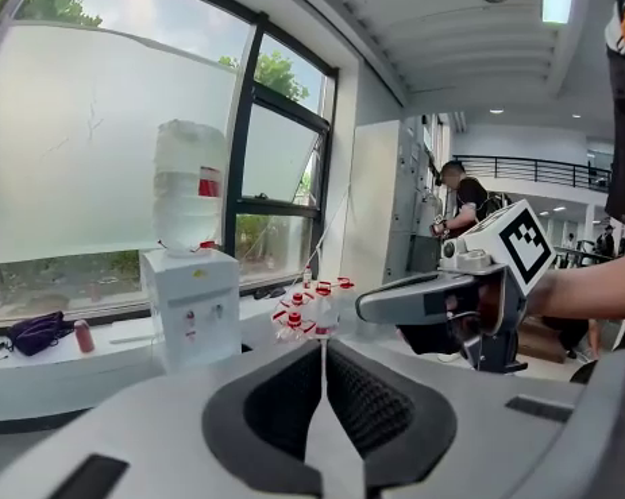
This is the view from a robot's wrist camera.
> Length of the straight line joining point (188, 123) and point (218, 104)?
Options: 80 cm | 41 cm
80 cm
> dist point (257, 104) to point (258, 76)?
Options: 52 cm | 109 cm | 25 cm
25 cm
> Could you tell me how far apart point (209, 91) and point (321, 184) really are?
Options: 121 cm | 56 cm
121 cm
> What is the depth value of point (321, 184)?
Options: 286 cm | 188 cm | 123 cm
188 cm
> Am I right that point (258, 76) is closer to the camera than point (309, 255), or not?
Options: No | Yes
Yes
